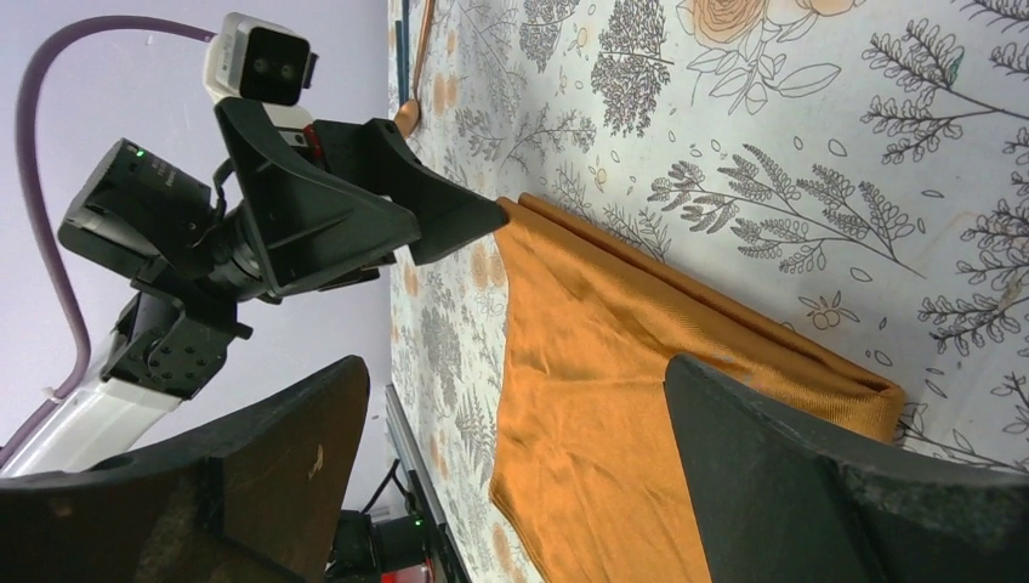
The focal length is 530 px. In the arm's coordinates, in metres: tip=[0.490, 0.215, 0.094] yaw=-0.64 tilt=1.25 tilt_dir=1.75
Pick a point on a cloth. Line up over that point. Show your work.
Cloth: at (609, 312)
Where the gripper would land: (726, 333)
Error right in the image ≈ -0.075 m
Error up in the image ≈ -0.006 m (as if seen from straight overhead; perspective puts the point's pixel above the landing spot)
Image right, in the arm's axes = (cos(yaw), sin(yaw)) = (cos(-0.64), sin(-0.64)) = (0.802, -0.597)
Image up, in the arm's axes = (-sin(yaw), cos(yaw)) = (0.597, 0.802)
Move = error right · image right + error up · image up = -0.075 · (0.802, -0.597) + (-0.006) · (0.597, 0.802) = (-0.064, 0.040) m
Target = tip + move = (0.490, 0.215) + (-0.064, 0.040) = (0.426, 0.255) m
Length of the move = √((-0.064)² + 0.040²) = 0.075 m
Already lined up (within 0.02 m)? 0.075 ≥ 0.02, so no
